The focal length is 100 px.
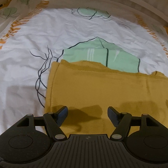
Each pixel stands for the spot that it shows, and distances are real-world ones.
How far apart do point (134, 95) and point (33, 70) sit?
0.806 feet

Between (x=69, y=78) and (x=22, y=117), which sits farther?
(x=69, y=78)

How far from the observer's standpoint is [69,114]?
0.162 metres

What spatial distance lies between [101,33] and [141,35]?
254 mm

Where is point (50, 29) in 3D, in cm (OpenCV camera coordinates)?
(-13.9, -22.4, 33.2)

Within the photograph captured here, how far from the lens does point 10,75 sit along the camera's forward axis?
7.52 inches

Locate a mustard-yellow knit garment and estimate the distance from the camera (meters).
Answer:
(108, 90), 0.201 meters

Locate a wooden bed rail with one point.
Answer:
(153, 14)

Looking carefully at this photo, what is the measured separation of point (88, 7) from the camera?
56.4 cm

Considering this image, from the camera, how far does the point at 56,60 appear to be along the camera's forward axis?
242mm

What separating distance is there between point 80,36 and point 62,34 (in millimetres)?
70

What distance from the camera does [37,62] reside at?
0.231 metres

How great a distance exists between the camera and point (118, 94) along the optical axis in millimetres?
197

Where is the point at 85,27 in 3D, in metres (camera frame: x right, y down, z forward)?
(0.004, -0.243, 0.367)

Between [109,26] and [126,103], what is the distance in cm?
39.0

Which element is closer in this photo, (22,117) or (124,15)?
(22,117)

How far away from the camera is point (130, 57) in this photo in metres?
0.256

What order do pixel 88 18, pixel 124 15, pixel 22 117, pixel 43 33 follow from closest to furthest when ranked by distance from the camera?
pixel 22 117, pixel 43 33, pixel 88 18, pixel 124 15

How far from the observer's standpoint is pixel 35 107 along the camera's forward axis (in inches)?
6.34

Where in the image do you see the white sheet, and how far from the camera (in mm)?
(18, 80), 189 mm
